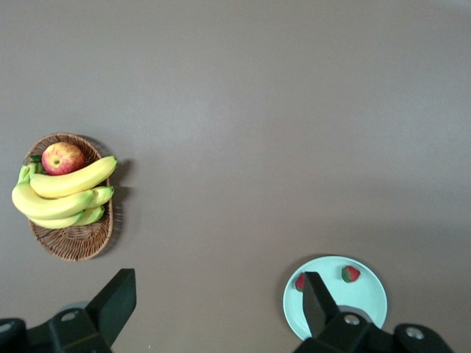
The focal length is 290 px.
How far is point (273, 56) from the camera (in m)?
0.549
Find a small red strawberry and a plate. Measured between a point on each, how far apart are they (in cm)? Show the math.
Small red strawberry: pixel (350, 273), depth ≈ 54.1 cm
Plate: pixel (363, 294), depth ≈ 56.7 cm
Difference in the image plane ≈ 6.3 cm
Depth difference = 56.7 - 54.1 = 2.6 cm
Straight-line distance = √(difference in the image plane² + depth difference²) = √(6.3² + 2.6²) = 6.8 cm
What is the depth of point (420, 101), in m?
0.521
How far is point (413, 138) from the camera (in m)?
0.530
